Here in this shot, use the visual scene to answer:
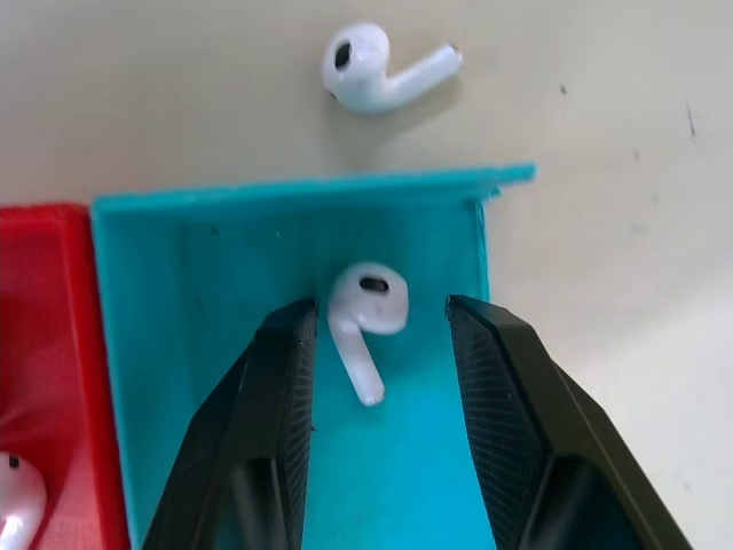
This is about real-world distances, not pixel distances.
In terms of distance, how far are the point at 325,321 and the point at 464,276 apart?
35 mm

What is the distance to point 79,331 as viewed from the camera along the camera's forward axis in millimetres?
83

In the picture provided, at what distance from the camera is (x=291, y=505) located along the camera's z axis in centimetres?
6.4

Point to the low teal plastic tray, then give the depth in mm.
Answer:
(207,264), 104 mm

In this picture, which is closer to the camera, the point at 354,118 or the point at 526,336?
the point at 526,336

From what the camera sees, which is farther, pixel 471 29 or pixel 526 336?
pixel 471 29

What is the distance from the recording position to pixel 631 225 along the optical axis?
11.4cm

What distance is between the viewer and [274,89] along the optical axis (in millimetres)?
105

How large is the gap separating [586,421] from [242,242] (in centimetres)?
7.7

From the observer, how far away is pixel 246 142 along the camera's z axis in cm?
10.8

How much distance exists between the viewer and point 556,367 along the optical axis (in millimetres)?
69

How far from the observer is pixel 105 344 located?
82mm

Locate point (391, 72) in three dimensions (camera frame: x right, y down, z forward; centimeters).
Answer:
(0.7, -4.7, 10.4)

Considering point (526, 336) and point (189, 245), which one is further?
point (189, 245)

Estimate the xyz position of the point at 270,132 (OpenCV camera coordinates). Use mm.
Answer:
(-21, -34, 107)

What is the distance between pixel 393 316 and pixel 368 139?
0.043 meters

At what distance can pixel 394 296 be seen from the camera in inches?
3.86

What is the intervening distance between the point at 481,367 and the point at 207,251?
0.065 meters
